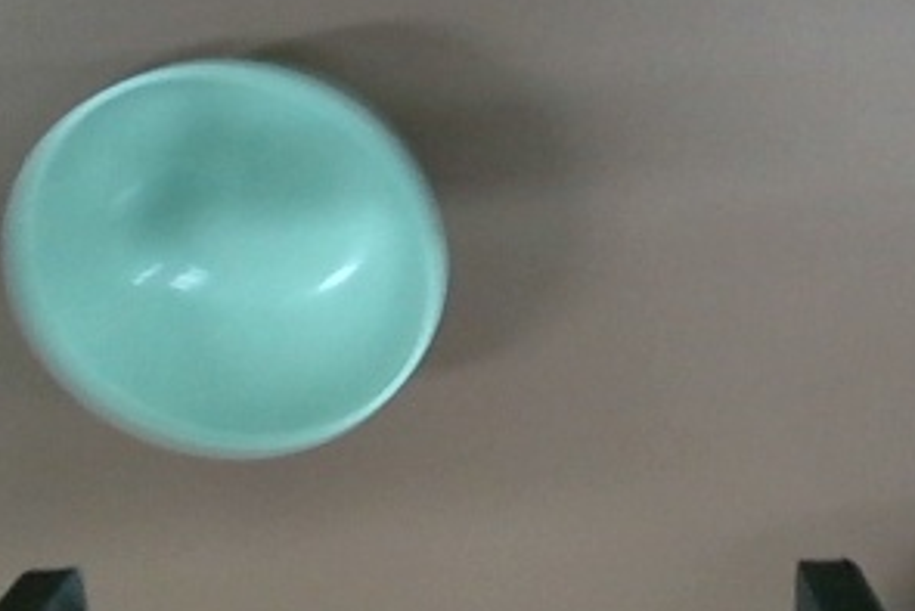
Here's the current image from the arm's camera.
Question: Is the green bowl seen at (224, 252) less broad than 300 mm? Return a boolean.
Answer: True

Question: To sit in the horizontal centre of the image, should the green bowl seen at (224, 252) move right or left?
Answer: Right.

